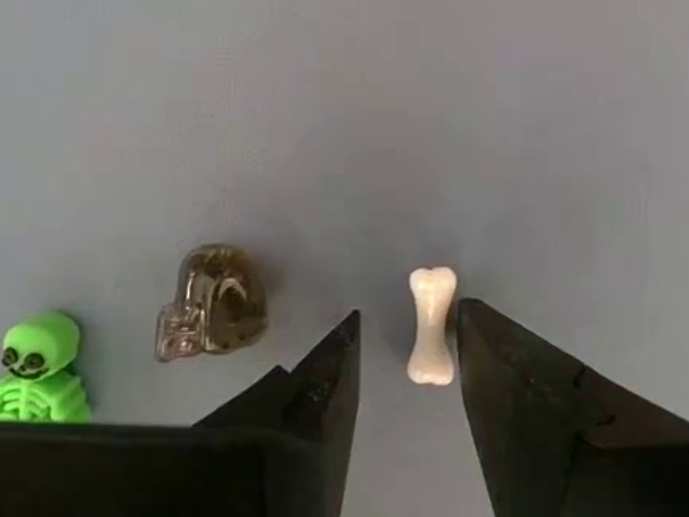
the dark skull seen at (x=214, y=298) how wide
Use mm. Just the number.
20
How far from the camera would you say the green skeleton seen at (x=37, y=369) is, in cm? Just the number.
10.2
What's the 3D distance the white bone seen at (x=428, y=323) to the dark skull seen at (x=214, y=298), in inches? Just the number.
1.7
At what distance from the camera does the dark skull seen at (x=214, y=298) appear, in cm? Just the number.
10.1
